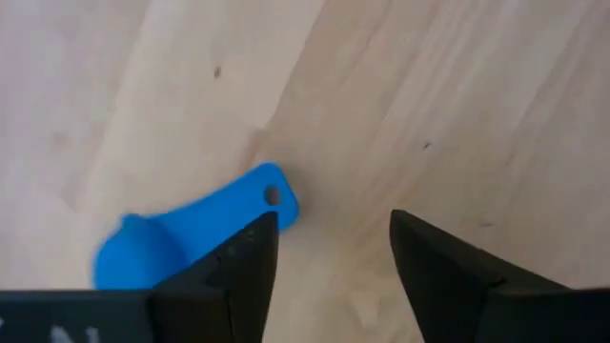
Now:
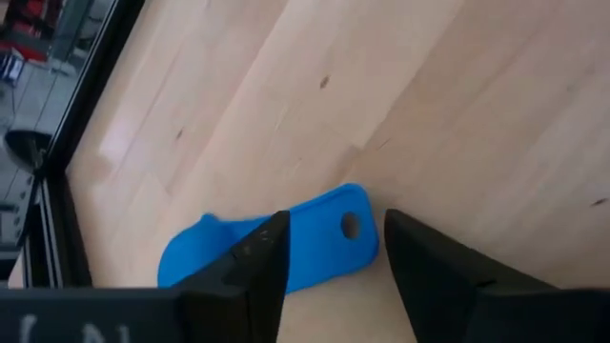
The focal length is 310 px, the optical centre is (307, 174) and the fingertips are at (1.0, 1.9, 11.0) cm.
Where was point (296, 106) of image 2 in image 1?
[194, 96]
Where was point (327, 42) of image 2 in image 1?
[210, 33]
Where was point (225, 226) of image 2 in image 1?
[152, 222]
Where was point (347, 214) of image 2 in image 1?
[267, 188]
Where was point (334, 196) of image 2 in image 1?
[252, 175]
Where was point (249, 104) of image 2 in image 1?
[139, 99]
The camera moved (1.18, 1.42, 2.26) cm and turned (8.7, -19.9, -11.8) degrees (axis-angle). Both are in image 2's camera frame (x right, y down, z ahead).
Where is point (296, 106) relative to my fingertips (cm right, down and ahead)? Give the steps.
In image 1: (194, 96)
Lens distortion: small
With the camera's turn undone = (194, 96) rotated by (-8.7, 19.9, 11.8) degrees = (319, 138)
Disparity in y = 138 - 106 = 32 px
Pixels from centre = 138 - 174 = -36 px
Depth = (focal length * move down - pixels from centre * move ahead) / disparity = (310 * 1.42 - (-36) * 2.26) / 32 = (440.2 - (-81.36)) / 32 = 521.56 / 32 = 16.3 cm
Right of the camera = (x - centre x) * depth / focal length = (296 - 307) * 16.3 / 310 = -0.6 cm
Down from the camera = (y - centre y) * depth / focal length = (106 - 174) * 16.3 / 310 = -3.6 cm
From the fingertips = (right, down, depth) - fingertips = (-0.6, -3.6, 16.3) - (1.0, 1.9, 11.0) = (-1.6, -5.5, 5.3) cm
Is that point where the fingertips would close? no
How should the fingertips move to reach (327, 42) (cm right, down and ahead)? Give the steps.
In image 1: (210, 33)
Lens distortion: small
With the camera's turn undone = (210, 33) rotated by (-8.7, 19.9, 11.8) degrees = (346, 85)
Disparity in y = 85 - 42 = 43 px
Pixels from centre = 85 - 174 = -89 px
Depth = (focal length * move down - pixels from centre * move ahead) / disparity = (310 * 1.42 - (-89) * 2.26) / 43 = (440.2 - (-201.14)) / 43 = 641.34 / 43 = 14.9 cm
Right of the camera = (x - centre x) * depth / focal length = (327 - 307) * 14.9 / 310 = 1.0 cm
Down from the camera = (y - centre y) * depth / focal length = (42 - 174) * 14.9 / 310 = -6.3 cm
From the fingertips = (right, down, depth) - fingertips = (1.0, -6.3, 14.9) - (1.0, 1.9, 11.0) = (0.0, -8.2, 3.9) cm
Is that point where the fingertips would close? no
